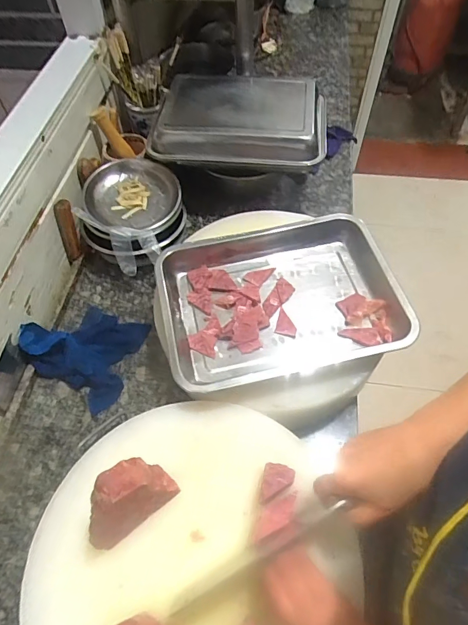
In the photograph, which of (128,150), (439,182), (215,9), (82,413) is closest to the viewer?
(82,413)

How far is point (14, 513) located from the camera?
22.84 inches

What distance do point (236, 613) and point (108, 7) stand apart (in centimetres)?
105.0

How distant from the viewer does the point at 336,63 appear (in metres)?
1.232

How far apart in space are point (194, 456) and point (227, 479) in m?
0.049

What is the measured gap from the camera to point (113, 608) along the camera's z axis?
439 millimetres

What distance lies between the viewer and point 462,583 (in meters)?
0.218

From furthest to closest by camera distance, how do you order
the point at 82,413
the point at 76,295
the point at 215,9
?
the point at 215,9, the point at 76,295, the point at 82,413

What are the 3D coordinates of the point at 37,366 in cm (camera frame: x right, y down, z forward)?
(-32.5, 9.0, 67.7)

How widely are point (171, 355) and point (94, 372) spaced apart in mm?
188

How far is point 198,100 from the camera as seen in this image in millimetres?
814

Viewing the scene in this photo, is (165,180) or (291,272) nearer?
(291,272)

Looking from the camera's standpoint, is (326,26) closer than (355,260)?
No

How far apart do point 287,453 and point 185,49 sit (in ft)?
3.469

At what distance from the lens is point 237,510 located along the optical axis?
0.488m

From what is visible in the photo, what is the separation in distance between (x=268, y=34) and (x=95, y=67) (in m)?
0.737

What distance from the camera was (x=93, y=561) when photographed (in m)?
0.462

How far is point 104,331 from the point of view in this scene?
73.1cm

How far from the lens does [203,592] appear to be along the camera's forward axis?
1.458 ft

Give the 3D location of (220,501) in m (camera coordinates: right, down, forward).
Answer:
(-0.016, 0.228, 0.493)

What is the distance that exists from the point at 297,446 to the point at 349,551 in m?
0.125

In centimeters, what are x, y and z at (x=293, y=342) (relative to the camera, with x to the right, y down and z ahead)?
(8.8, 4.4, 60.4)

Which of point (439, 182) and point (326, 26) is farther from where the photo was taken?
point (439, 182)
